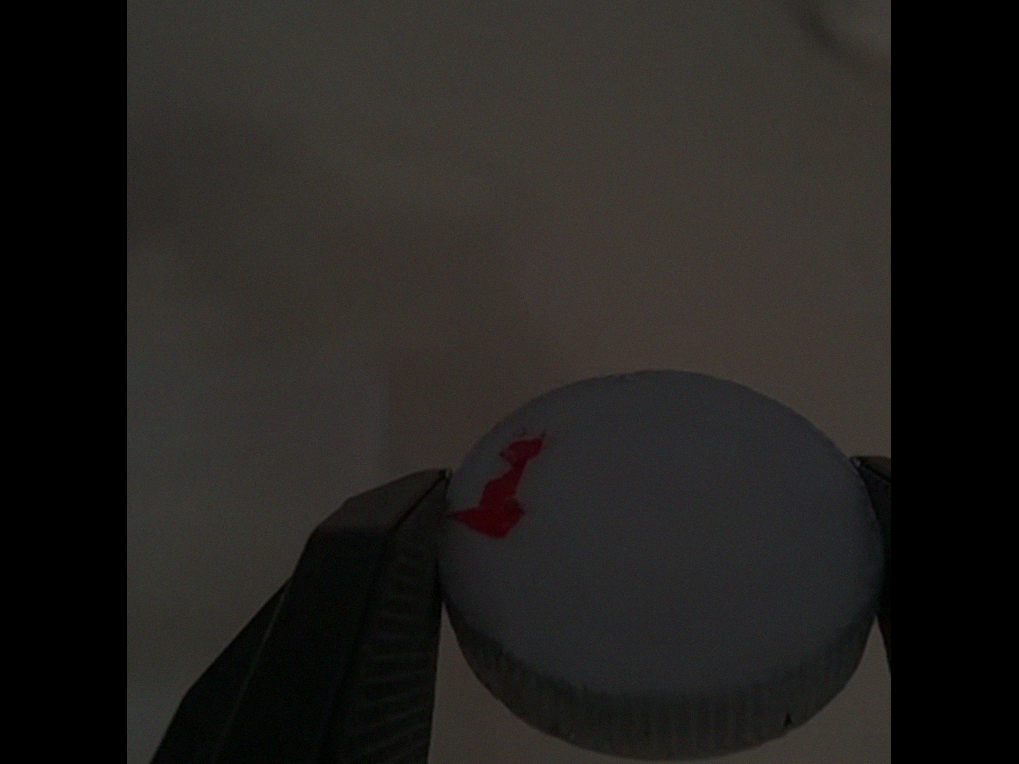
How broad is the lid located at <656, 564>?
about 4.6 cm

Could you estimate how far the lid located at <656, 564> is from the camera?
about 8.7 cm

